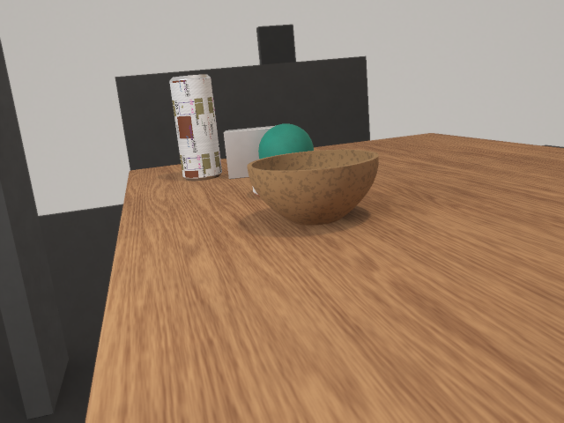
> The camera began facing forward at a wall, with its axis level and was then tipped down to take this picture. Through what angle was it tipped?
14°
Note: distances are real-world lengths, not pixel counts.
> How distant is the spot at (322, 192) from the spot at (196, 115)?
324 millimetres
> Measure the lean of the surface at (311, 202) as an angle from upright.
32°
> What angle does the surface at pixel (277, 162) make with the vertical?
6°
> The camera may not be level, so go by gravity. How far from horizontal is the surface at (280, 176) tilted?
88°
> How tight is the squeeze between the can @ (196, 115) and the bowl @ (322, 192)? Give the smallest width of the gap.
220 millimetres
